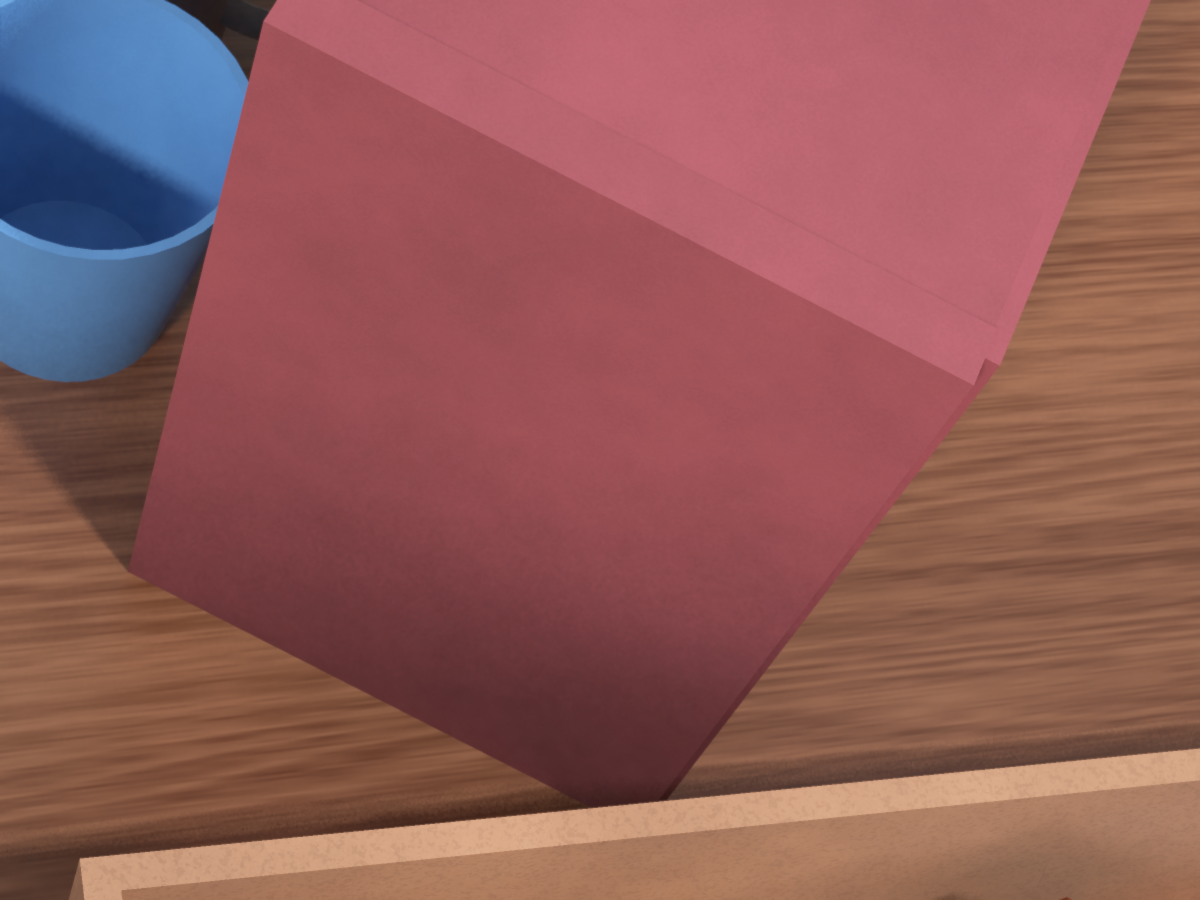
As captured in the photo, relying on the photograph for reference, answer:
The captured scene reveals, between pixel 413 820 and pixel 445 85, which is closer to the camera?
pixel 445 85

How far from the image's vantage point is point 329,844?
0.664 meters

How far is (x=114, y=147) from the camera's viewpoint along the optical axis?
840mm

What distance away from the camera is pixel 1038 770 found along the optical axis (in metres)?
0.720

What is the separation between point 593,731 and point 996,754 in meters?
0.147

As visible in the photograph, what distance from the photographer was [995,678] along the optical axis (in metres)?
0.869

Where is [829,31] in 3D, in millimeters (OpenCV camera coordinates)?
(50, -92, 617)

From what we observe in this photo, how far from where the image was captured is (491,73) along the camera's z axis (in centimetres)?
58.9

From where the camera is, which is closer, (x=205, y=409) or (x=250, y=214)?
(x=250, y=214)

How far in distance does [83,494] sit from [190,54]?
13.1 cm

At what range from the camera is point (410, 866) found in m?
0.671

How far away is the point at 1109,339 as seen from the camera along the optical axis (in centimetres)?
93.9

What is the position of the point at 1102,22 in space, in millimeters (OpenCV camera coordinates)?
(114, -97, 638)

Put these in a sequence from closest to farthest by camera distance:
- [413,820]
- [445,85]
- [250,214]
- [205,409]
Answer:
[445,85] < [250,214] < [205,409] < [413,820]

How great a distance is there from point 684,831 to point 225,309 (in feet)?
0.552

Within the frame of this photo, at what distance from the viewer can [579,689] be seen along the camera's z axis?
0.760 metres

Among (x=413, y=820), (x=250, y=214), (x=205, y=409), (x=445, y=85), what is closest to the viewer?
(x=445, y=85)

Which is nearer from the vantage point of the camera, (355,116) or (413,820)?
(355,116)

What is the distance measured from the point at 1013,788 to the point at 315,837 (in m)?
0.180

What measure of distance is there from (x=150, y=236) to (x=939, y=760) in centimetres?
28.7

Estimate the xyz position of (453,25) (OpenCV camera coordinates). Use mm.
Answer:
(-31, -89, 593)

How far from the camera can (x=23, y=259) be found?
29.81 inches

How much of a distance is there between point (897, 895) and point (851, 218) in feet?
0.825
